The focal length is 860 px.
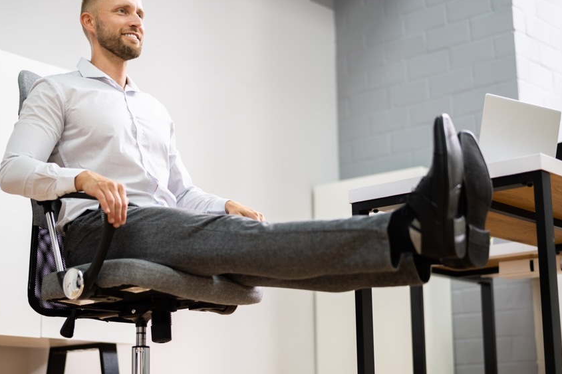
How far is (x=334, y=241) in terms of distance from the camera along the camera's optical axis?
1664 mm

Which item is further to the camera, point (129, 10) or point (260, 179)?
point (260, 179)

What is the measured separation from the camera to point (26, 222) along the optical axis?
293 centimetres

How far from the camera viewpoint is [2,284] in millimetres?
2802

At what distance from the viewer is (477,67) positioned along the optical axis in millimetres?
4440

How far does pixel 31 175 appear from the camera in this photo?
199 cm

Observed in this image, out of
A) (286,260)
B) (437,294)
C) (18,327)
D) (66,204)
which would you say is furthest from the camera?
(437,294)

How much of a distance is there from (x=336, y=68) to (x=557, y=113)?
108 inches

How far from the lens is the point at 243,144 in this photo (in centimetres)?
438

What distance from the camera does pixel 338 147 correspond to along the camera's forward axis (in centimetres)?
497

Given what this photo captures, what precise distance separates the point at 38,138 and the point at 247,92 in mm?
2390

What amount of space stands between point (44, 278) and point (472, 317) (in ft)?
8.75

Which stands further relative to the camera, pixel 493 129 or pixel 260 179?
pixel 260 179

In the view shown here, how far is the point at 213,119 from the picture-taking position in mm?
4247

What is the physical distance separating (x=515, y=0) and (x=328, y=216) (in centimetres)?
143

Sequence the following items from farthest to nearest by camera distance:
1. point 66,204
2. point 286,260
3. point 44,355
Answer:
point 44,355
point 66,204
point 286,260

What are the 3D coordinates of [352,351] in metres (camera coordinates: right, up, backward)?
(0.35, -0.82, -4.28)

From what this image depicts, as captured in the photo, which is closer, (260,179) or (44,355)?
(44,355)

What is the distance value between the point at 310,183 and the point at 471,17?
120cm

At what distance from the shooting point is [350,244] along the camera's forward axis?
65.1 inches

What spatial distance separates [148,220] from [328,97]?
124 inches

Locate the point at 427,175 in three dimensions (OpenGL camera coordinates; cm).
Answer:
(28, 2, -165)

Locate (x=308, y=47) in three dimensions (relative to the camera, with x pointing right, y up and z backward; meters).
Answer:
(0.15, 0.79, -4.91)
